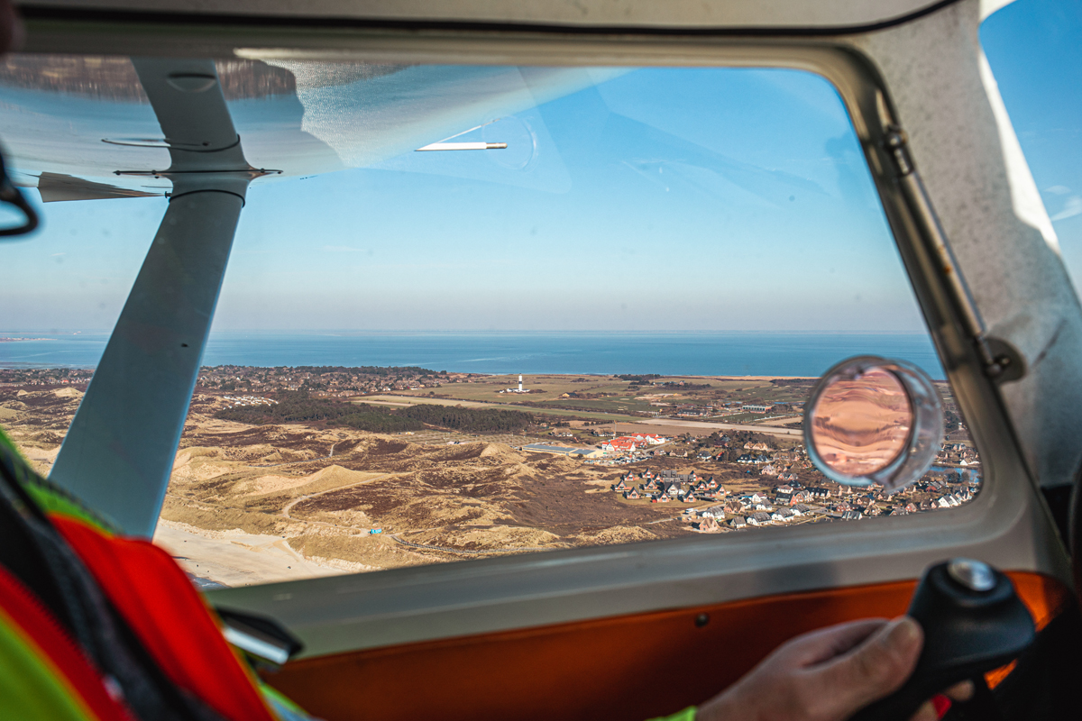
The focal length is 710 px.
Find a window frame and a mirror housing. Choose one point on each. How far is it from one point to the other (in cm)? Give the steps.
Window frame: at (691, 557), depth ≈ 71.4 cm
Mirror housing: at (873, 423), depth ≈ 65.6 cm
Difference across the image ≈ 20.9 cm
Depth difference = 71.4 - 65.6 = 5.8 cm
Straight-line distance = sqrt(difference across the image^2 + depth difference^2) = sqrt(20.9^2 + 5.8^2) = 21.7 cm
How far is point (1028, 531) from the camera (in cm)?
71.8
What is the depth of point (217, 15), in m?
0.58
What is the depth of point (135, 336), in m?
0.90
